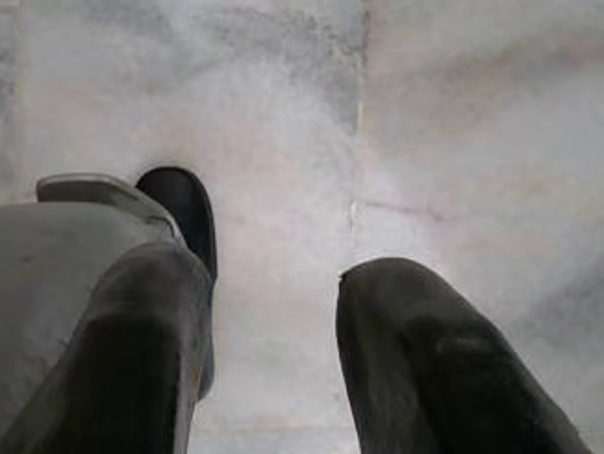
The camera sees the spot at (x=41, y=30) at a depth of 59 centimetres.
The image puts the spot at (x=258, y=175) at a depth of 62 centimetres.
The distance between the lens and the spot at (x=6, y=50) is 59 centimetres.
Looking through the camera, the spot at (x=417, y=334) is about 7 centimetres away.
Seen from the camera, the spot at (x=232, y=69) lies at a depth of 61 centimetres.
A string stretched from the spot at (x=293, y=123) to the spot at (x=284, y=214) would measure 8 centimetres.
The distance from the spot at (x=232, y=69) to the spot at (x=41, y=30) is 16 centimetres.
